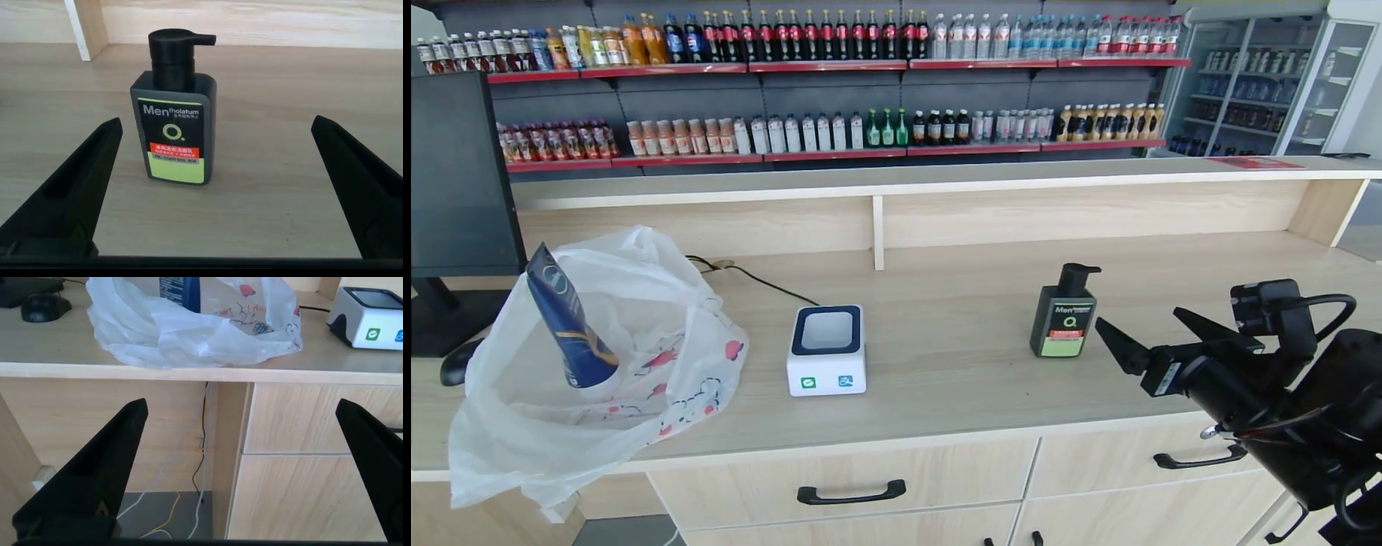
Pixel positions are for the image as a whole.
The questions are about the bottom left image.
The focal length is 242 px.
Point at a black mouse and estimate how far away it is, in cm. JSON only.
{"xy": [41, 305], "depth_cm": 38.0}
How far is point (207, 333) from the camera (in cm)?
20.7
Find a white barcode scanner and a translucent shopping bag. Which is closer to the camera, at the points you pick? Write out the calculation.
White barcode scanner: at (374, 318), depth ≈ 33.7 cm
Translucent shopping bag: at (196, 322), depth ≈ 20.0 cm
Comparison: 20.0 < 33.7
Closer: translucent shopping bag
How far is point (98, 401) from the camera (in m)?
0.848
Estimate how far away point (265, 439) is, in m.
0.360
